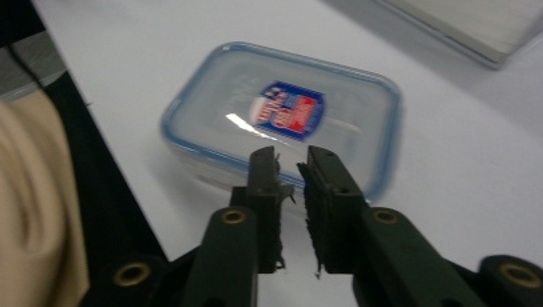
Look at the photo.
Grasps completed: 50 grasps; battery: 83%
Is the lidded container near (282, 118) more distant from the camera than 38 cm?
no

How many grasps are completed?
50 grasps

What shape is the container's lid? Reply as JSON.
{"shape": "rounded rectangle"}

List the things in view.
In view are a clear lidded container with a label, black gripper fingers, a white surface, beige fabric at the left, and part of a pale object at the top right.

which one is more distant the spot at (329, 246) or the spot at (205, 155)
spot at (205, 155)

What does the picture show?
A black gripper is held over a white surface, in front of a clear plastic container with a blue-edged lid and a red and blue label.

